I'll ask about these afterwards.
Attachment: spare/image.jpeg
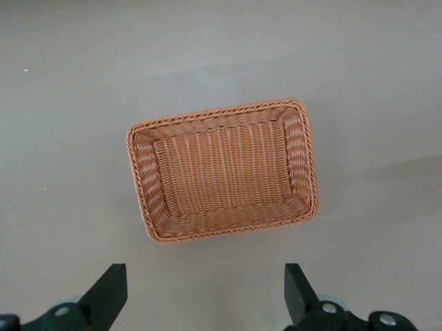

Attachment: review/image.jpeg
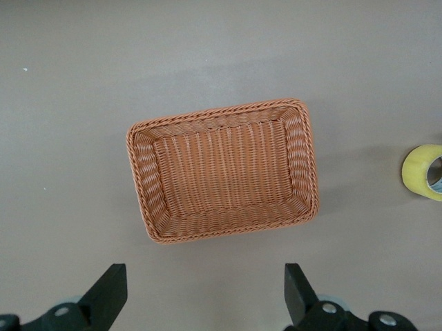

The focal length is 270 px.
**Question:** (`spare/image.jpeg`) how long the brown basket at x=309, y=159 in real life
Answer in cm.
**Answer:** 34.2 cm

